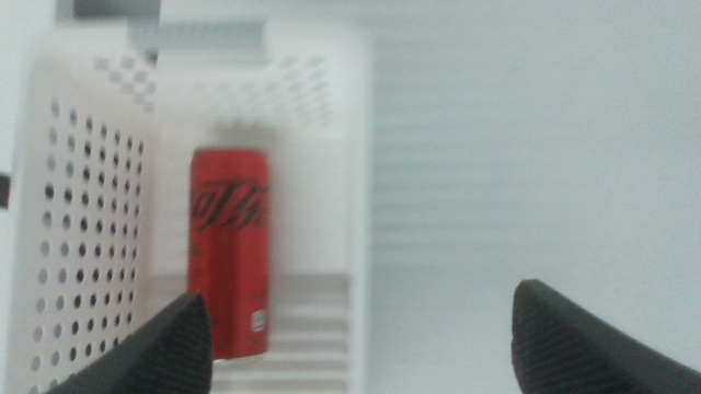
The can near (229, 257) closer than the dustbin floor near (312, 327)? Yes
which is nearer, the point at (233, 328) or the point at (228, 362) point at (233, 328)
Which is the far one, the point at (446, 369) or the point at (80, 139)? point at (446, 369)
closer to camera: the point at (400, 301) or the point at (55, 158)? point at (55, 158)
